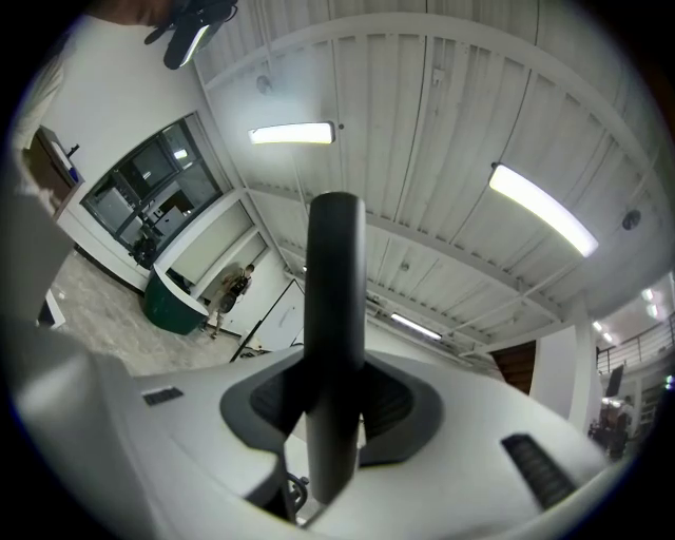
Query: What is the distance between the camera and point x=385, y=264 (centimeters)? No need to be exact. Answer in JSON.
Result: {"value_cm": 275}
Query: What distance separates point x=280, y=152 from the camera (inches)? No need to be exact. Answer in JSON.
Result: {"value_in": 75}
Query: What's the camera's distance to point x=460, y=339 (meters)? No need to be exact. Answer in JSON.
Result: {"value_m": 3.14}
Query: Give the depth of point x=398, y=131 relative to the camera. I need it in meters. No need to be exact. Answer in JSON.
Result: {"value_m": 1.11}
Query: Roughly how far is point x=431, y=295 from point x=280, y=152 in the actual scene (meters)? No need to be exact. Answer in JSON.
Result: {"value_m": 3.45}
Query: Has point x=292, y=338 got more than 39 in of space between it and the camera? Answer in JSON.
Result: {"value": true}
